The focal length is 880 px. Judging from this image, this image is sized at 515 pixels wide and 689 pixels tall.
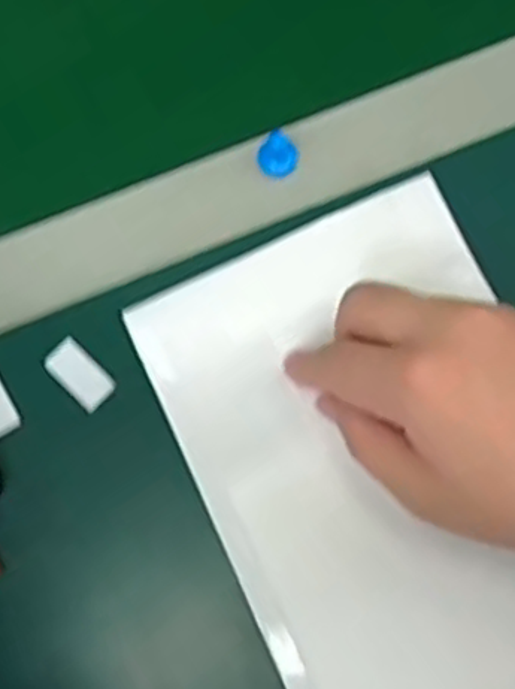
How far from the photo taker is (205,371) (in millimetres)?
381

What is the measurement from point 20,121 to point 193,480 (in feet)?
1.092

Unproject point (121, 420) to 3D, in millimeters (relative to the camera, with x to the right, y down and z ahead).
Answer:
(-59, 32, 382)

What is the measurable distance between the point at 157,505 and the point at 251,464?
43 mm

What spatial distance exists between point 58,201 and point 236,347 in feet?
0.965

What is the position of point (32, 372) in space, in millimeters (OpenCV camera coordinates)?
(-99, 12, 387)

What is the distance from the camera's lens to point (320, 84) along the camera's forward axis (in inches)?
21.84

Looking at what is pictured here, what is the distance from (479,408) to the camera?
29.9 cm

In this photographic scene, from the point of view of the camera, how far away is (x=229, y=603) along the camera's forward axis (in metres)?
0.367

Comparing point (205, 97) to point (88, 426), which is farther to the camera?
point (205, 97)

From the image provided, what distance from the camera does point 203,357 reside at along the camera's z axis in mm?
382

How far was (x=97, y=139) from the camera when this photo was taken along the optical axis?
0.604 m

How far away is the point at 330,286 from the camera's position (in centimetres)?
38.4

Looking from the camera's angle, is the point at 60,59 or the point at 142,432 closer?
the point at 142,432

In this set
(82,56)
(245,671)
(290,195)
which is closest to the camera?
(245,671)

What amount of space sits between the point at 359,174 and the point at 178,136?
223mm

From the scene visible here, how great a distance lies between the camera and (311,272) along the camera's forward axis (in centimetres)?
38.5

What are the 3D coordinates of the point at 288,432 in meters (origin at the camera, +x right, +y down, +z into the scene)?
(0.013, 0.037, 0.375)

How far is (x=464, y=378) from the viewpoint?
0.300 metres

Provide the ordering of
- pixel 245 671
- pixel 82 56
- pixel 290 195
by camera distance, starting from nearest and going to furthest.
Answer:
pixel 245 671, pixel 290 195, pixel 82 56

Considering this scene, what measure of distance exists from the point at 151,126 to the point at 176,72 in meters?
0.041

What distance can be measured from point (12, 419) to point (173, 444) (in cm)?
7.1

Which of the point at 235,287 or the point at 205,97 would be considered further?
the point at 205,97
